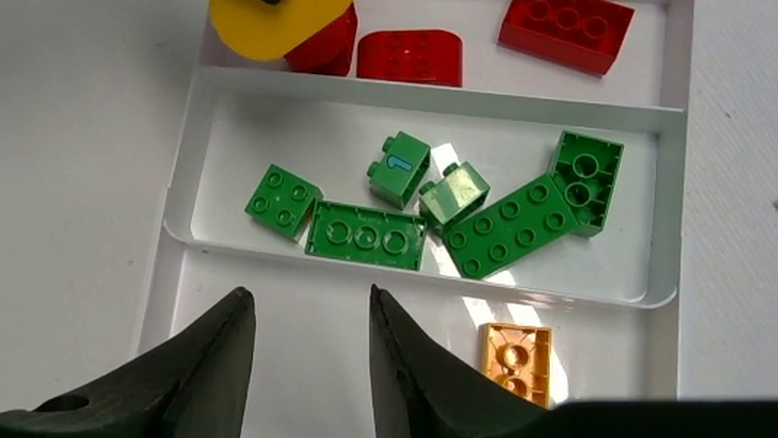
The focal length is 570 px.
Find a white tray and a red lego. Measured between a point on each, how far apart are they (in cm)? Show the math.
White tray: at (604, 291), depth ≈ 30.3 cm
Red lego: at (575, 29), depth ≈ 31.1 cm
Difference across the image ≈ 14.4 cm
Depth difference = 31.1 − 30.3 = 0.8 cm
Distance = √(difference across the image² + depth difference²) = √(14.4² + 0.8²) = 14.4 cm
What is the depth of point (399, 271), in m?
0.29
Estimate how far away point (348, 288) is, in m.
0.33
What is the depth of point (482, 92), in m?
0.30
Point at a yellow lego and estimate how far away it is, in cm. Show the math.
Pixel: (516, 352)
Edge pixels: (483, 363), (548, 366)
Apparent span = √((548 − 483)² + (366 − 363)²) = 65 px
True span ≈ 3.2 cm
Depth = focal length × true span ÷ apparent span = 570 × 3.2 ÷ 65 = 28.1 cm
